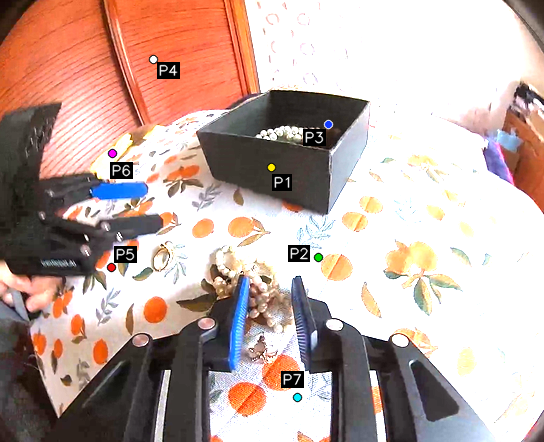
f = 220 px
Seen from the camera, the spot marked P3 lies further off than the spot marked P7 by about 14.1 centimeters.
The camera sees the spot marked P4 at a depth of 62.9 centimeters.
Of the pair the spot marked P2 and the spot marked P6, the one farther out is the spot marked P6.
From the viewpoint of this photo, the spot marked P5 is 16.0 centimeters away.
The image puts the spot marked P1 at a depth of 15.9 centimeters.
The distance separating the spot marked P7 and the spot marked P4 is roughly 108.6 centimeters.
